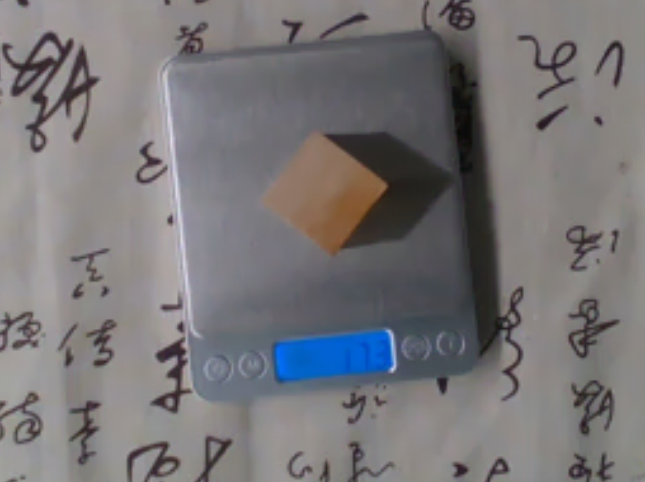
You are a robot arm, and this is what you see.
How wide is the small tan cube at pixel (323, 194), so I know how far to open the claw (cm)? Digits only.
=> 3.1
